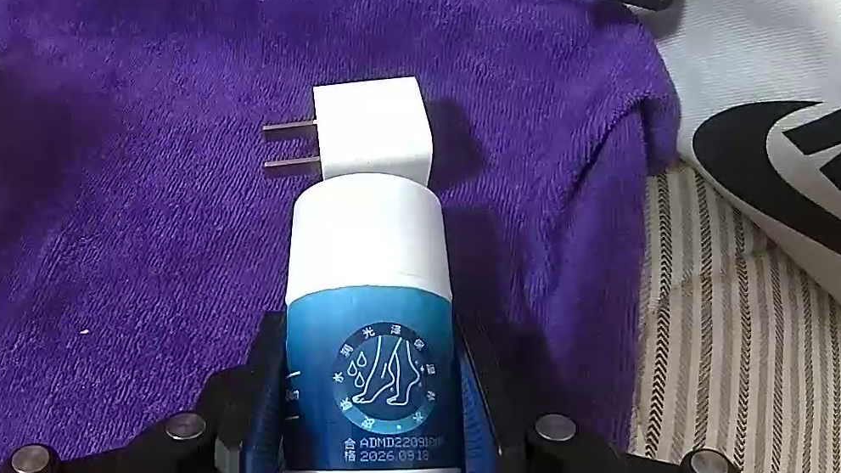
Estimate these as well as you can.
### Tell me how wide the blue label at (x=371, y=389) is.
3.2 centimeters

### How far does the blue label at (x=371, y=389) lie from the point of view of this shot?
8.7 centimeters

